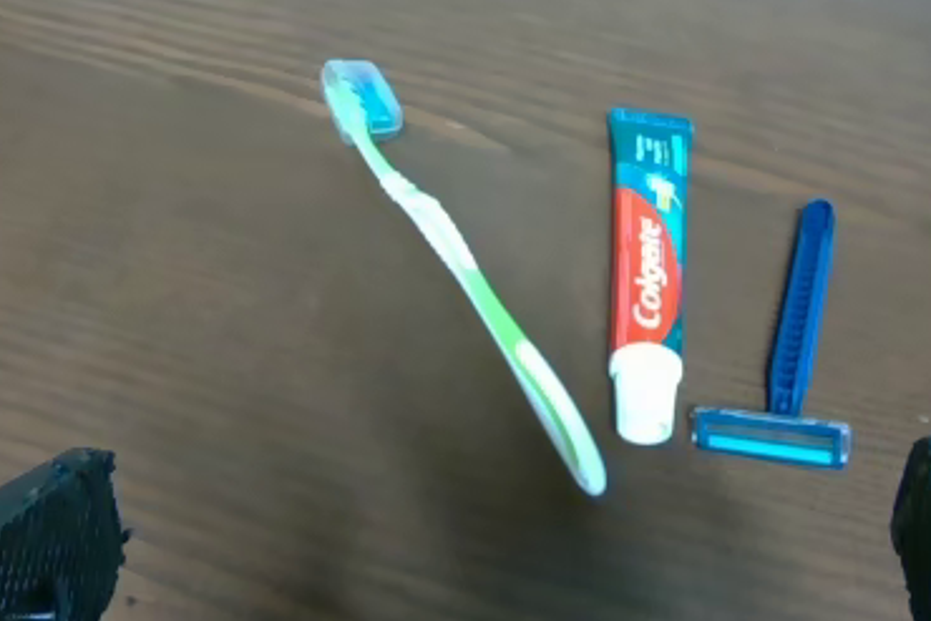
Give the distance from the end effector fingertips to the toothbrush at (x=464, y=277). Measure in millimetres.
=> 177 millimetres
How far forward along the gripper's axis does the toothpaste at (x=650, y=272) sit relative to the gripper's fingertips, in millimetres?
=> 155 millimetres
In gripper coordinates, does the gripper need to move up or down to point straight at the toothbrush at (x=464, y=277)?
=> down
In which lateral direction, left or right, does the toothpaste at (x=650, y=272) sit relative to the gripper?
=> right
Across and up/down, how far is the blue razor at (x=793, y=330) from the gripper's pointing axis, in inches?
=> right 3.9 inches, then down 3.3 inches
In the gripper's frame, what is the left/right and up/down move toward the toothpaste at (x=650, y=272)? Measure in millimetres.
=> right 51 millimetres, then down 64 millimetres
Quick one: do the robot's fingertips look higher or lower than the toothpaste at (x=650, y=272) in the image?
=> lower
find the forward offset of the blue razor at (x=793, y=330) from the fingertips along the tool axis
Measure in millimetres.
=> 153 millimetres
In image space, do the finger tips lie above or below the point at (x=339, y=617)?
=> above
